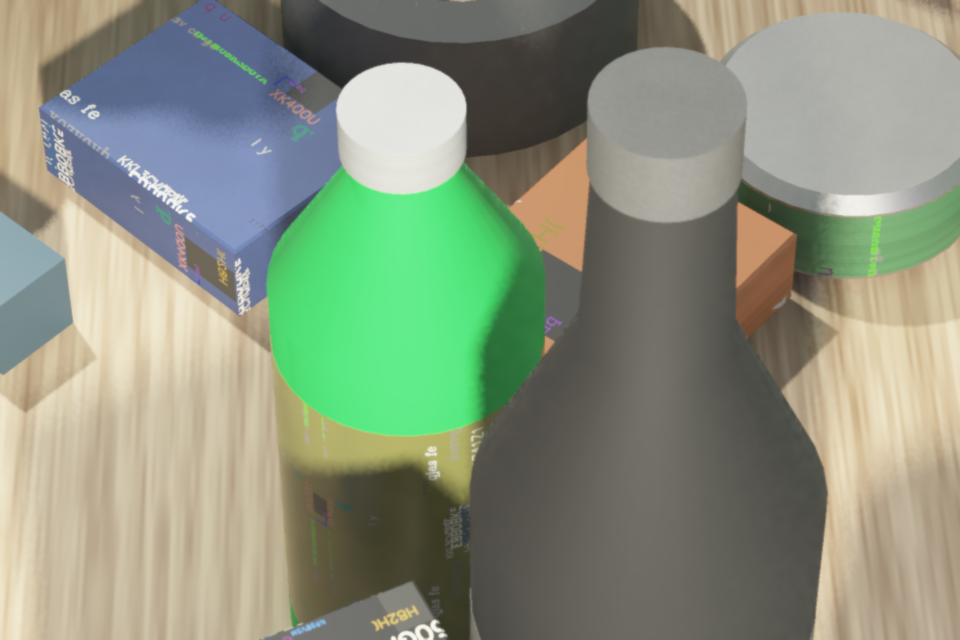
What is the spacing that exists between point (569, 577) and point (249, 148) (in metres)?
0.343

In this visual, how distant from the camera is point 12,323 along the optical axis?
3.320 ft

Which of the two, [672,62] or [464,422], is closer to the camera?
[672,62]

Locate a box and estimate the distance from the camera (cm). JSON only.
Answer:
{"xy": [200, 146], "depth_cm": 104.4}

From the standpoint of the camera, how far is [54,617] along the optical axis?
0.964 meters

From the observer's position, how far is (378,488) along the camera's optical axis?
2.863 ft

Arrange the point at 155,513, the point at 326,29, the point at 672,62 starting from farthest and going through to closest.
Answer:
the point at 326,29 → the point at 155,513 → the point at 672,62

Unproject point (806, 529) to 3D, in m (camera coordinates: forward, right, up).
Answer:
(0.739, 0.068, -0.044)

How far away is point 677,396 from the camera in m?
0.706

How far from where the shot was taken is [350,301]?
839 mm

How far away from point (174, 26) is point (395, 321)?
267 mm

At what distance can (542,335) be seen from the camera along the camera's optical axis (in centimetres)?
87.1

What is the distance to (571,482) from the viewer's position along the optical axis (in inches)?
28.35

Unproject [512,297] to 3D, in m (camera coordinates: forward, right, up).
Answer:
(0.849, 0.008, 0.005)

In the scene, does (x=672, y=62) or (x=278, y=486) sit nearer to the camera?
(x=672, y=62)

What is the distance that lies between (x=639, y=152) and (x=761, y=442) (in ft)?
0.292

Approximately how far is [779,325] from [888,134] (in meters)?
0.064

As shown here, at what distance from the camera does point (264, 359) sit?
3.366ft
